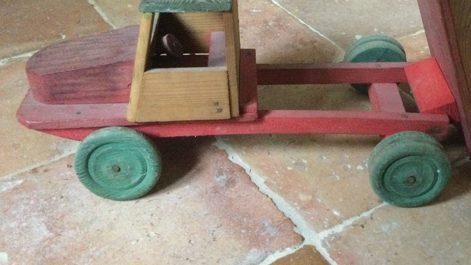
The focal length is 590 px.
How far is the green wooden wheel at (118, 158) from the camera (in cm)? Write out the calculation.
Edges: (74, 163), (161, 163)
Physical span ≈ 7.3 cm
Apparent span = 161 - 74 = 87 px
Distance from the camera = focal length * physical span / apparent span = 590 * 7.3 / 87 = 49.5 cm
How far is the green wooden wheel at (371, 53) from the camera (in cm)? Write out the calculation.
Edges: (351, 84), (400, 43)
Physical span ≈ 6.9 cm
Apparent span = sqrt((400 - 351)^2 + (84 - 43)^2) = 64 px
Distance from the camera = focal length * physical span / apparent span = 590 * 6.9 / 64 = 63.6 cm
